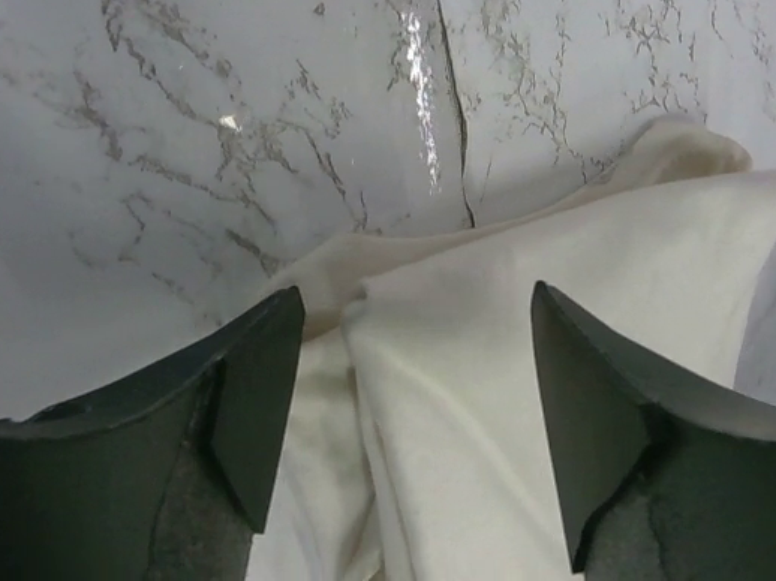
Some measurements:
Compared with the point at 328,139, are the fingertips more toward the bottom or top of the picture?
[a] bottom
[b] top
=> a
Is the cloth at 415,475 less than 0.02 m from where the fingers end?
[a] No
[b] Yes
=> a
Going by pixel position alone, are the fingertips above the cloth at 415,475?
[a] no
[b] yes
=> b
